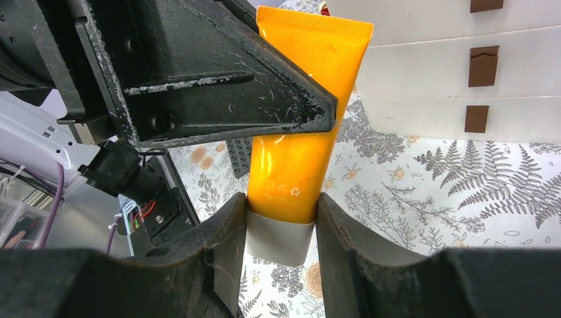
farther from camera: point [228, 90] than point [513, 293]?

Yes

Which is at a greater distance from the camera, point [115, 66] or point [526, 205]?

Point [526, 205]

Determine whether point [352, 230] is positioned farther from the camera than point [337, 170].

No

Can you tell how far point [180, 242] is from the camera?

83 mm

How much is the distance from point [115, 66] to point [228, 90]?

41 mm

